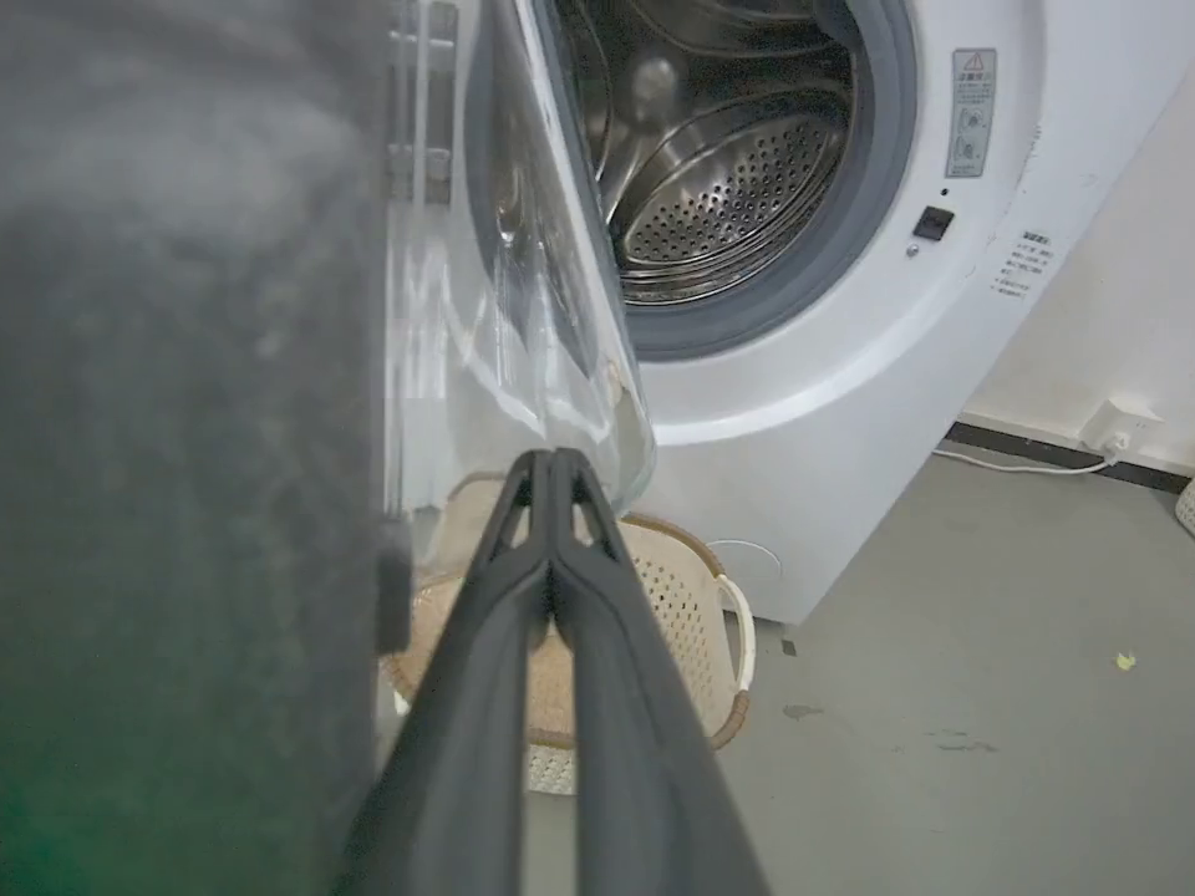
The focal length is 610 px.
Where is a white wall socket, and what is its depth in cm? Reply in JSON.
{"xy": [1122, 418], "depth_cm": 105.1}
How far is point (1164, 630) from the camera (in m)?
0.850
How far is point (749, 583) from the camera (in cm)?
66.7
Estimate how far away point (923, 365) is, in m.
0.487
